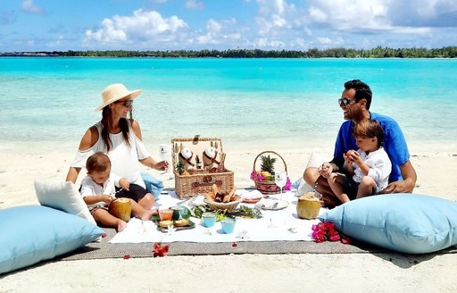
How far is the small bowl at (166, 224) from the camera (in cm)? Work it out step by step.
Edges: (158, 224), (173, 223)
True size ≈ 15.3 cm
Size in the image = √((173 - 158)² + (224 - 223)²) = 15 px
Focal length ≈ 520 px
Depth = focal length × true size / size in the image = 520 × 15.3 / 15 = 530.4 cm
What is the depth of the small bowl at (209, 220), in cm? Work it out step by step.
Edges: (208, 211), (208, 227)
True size ≈ 16.3 cm
Size in the image = 227 - 211 = 16 px
Depth = focal length × true size / size in the image = 520 × 16.3 / 16 = 529.8 cm
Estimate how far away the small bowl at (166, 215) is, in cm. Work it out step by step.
Edges: (158, 214), (173, 214)
True size ≈ 15.6 cm
Size in the image = 173 - 158 = 15 px
Depth = focal length × true size / size in the image = 520 × 15.6 / 15 = 540.8 cm
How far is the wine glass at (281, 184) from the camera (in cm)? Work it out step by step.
Edges: (280, 171), (281, 200)
True size ≈ 32.8 cm
Size in the image = √((281 - 280)² + (200 - 171)²) = 29 px
Depth = focal length × true size / size in the image = 520 × 32.8 / 29 = 588.1 cm
